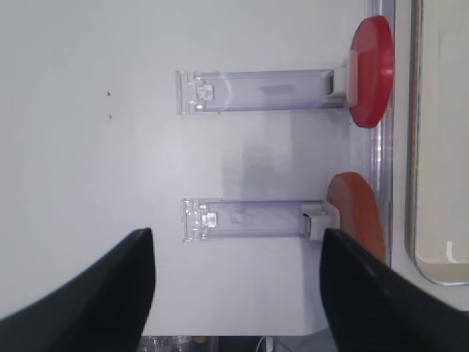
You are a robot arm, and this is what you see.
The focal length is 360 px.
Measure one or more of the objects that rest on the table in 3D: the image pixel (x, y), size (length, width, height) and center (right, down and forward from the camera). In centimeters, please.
- clear plastic slider: [197, 92]; [14.4, 3.6, 2.4]; [2.0, -7.4, 30.4] cm

